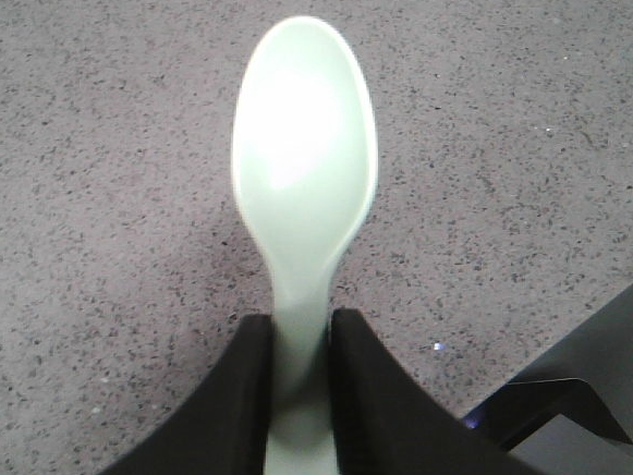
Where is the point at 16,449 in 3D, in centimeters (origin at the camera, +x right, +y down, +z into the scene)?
(-13.4, 9.5, 24.4)

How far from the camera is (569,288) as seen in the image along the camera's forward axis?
283 mm

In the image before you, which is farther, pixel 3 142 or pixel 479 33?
pixel 479 33

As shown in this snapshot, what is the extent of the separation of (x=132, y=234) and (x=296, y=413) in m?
0.192

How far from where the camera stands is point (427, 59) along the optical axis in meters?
0.319

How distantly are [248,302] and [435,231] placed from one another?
0.341ft

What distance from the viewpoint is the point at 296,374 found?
11.2 cm

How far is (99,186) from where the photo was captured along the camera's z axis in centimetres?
28.3

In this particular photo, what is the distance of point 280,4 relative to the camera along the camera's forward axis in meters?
0.325

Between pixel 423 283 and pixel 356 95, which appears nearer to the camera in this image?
pixel 356 95

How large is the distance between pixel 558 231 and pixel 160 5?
0.262 meters

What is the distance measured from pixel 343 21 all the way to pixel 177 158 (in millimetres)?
132

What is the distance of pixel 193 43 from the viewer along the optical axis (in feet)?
1.028

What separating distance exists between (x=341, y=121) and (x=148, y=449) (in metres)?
0.076

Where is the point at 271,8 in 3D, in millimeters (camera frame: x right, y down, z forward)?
(-27, -140, 324)

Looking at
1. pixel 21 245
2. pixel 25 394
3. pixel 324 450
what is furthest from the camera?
pixel 21 245

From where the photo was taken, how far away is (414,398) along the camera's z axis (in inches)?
3.34

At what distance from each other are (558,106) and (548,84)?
15mm

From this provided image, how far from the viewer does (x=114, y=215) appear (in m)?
0.279

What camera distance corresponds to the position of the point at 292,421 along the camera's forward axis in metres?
0.112

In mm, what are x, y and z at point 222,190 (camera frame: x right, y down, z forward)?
(-50, -25, 287)

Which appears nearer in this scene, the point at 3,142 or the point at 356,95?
the point at 356,95

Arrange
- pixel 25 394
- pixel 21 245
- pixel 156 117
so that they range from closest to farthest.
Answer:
1. pixel 25 394
2. pixel 21 245
3. pixel 156 117
